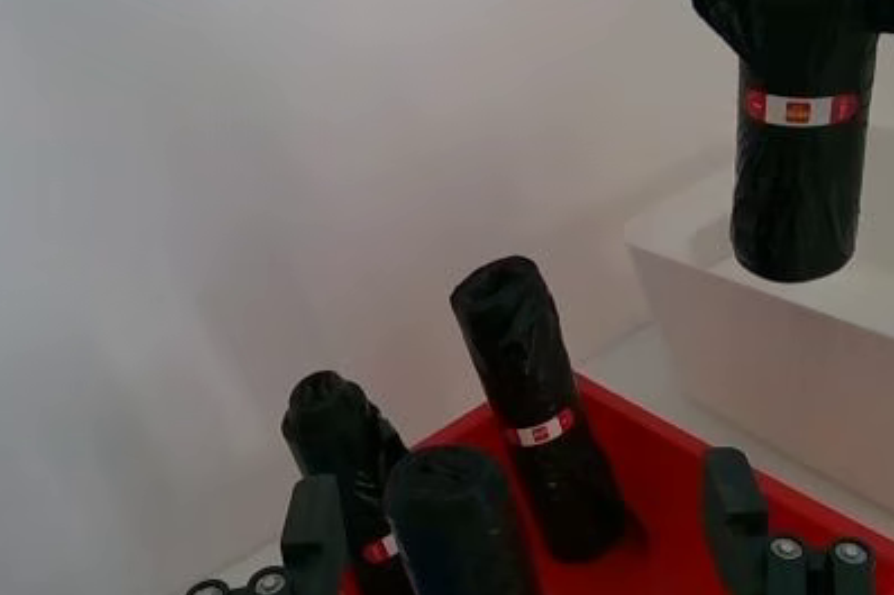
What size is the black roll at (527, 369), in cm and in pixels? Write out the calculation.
True span ~ 15.6 cm
Edge pixels: (487, 264), (597, 553)
Span in pixels = sqrt((597 - 487)**2 + (553 - 264)**2) = 309 px
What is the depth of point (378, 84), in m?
0.52
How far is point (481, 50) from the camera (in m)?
0.55
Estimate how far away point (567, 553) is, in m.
0.44
